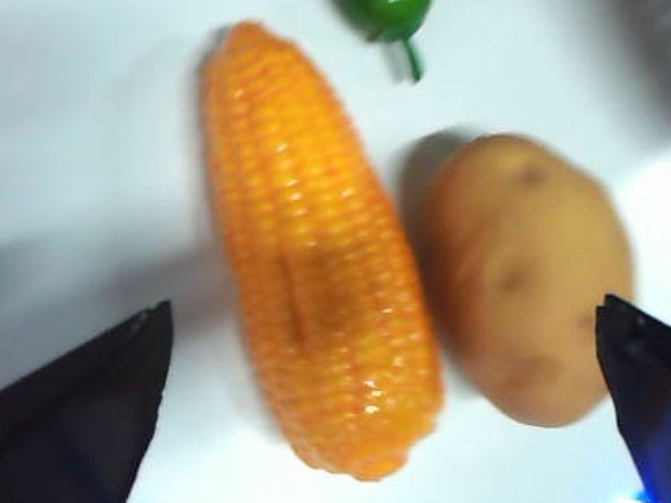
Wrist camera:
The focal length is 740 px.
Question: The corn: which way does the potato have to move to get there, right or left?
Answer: left

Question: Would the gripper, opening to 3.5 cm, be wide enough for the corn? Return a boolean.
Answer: false

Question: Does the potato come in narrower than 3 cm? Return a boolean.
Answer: false

